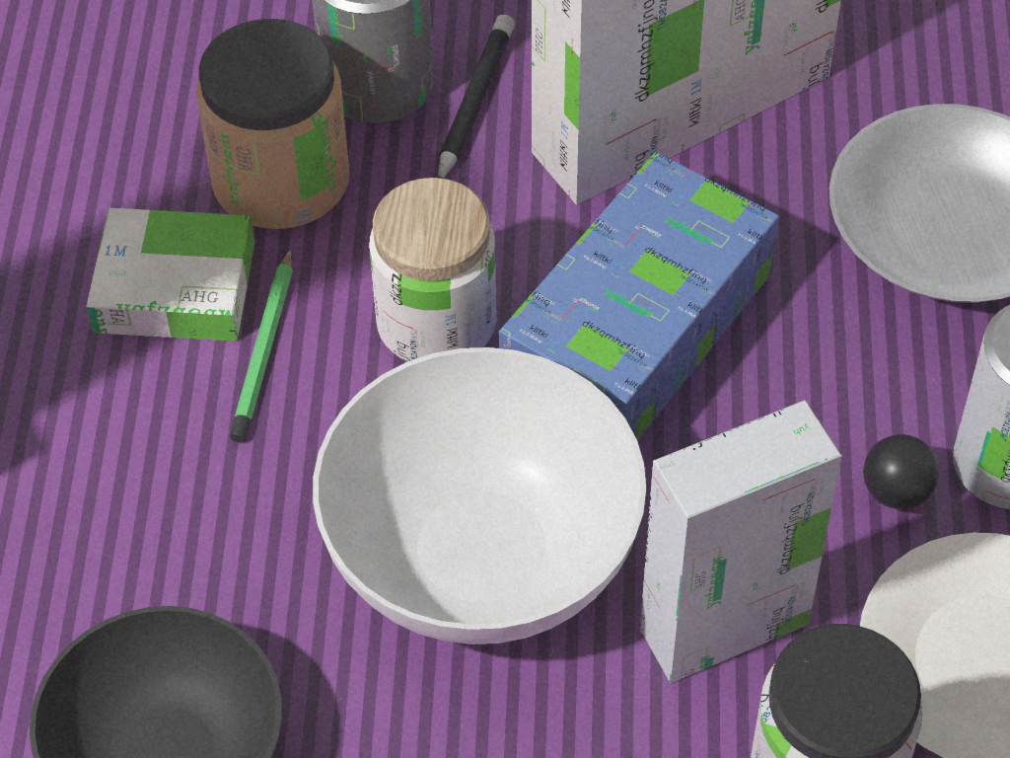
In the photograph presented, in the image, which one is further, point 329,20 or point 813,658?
point 329,20

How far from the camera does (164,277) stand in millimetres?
1411

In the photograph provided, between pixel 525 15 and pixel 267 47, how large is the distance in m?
0.230

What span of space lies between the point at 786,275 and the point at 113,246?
1.360 ft

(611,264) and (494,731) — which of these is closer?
(494,731)

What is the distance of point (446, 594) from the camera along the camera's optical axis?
51.57 inches

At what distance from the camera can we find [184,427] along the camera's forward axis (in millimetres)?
1382

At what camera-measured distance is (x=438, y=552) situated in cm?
132.6

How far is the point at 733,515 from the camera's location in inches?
45.59

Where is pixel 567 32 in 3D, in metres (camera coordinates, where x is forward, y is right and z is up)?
(1.363, 0.037, 0.203)

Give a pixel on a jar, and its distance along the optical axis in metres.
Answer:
(273, 122), 1.384 metres

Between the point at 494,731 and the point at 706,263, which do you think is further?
the point at 706,263

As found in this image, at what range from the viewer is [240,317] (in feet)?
4.666

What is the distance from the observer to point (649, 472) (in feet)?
4.463

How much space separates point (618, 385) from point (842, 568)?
164mm

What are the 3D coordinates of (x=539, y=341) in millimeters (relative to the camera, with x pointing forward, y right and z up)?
(1344, 20, 22)

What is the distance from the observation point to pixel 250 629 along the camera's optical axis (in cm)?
130.3

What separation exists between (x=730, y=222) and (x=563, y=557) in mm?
231
